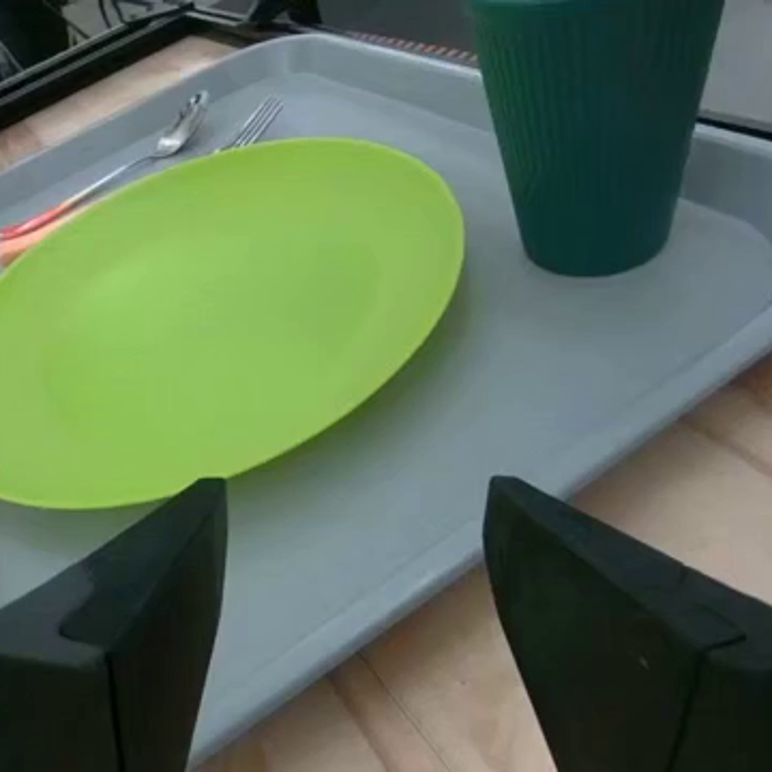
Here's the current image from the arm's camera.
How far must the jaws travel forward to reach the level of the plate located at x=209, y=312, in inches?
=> Looks like 9.1 in.
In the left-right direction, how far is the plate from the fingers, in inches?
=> Approximately 2.0 in to the left.
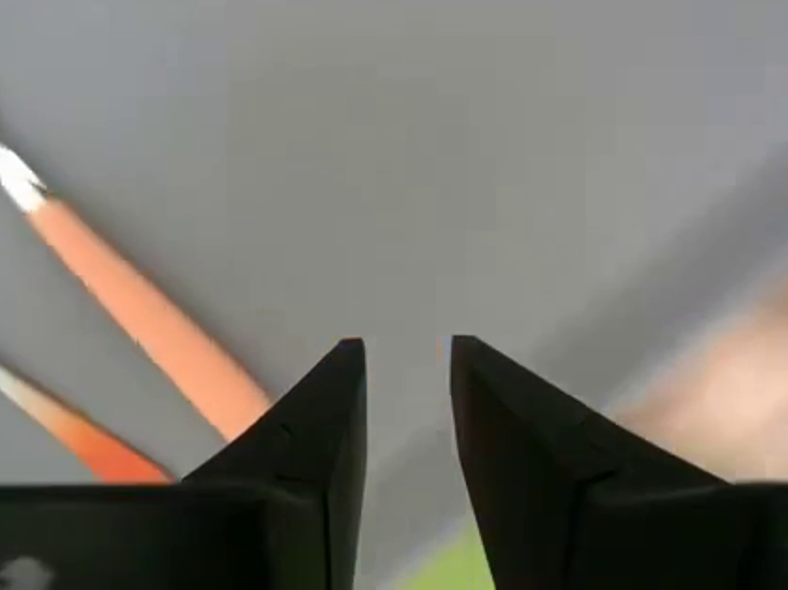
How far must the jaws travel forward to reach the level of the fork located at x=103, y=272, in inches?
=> Looks like 3.1 in.
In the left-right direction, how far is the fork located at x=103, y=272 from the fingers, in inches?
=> Approximately 3.5 in to the left.
